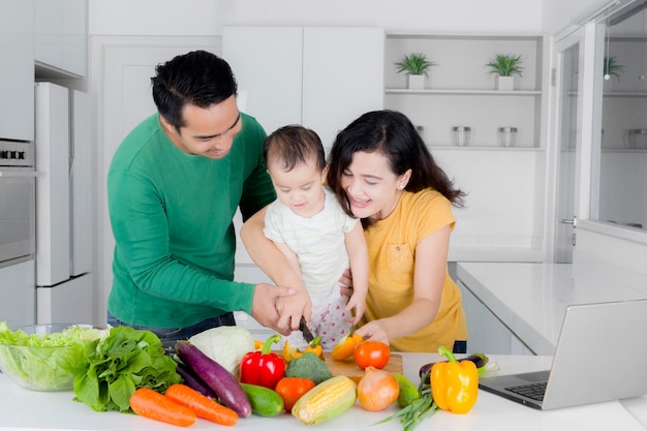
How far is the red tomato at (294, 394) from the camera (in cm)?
133.3
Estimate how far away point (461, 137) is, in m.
4.930
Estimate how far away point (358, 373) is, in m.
1.554
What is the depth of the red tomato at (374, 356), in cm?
151.3
